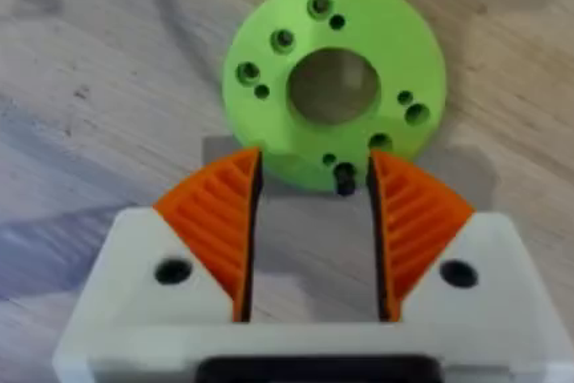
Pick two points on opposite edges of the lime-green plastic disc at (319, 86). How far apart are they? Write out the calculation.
True size ~ 8.9 cm
Edges: (233, 130), (431, 31)
Size in the image = sqrt((431 - 233)**2 + (130 - 31)**2) = 221 px
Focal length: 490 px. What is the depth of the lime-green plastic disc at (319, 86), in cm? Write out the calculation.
Depth = focal length * true size / size in the image = 490 * 8.9 / 221 = 19.7 cm
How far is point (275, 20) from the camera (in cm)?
18.5
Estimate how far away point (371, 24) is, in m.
0.184
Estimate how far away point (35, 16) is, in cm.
20.7
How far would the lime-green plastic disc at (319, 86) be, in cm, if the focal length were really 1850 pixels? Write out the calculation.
Depth = focal length * true size / size in the image = 1850 * 8.9 / 221 = 74.5 cm
